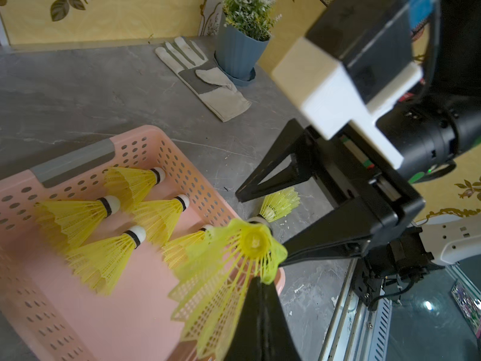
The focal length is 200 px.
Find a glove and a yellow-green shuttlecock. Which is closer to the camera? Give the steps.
Glove: pixel (197, 70), depth ≈ 52.4 cm
Yellow-green shuttlecock: pixel (129, 183), depth ≈ 27.5 cm
Comparison: 27.5 < 52.4
Answer: yellow-green shuttlecock
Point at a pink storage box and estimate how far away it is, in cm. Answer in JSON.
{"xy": [71, 324], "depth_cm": 22.7}
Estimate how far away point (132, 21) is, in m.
0.47
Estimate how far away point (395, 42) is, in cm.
8.0
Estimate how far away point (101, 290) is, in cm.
25.0
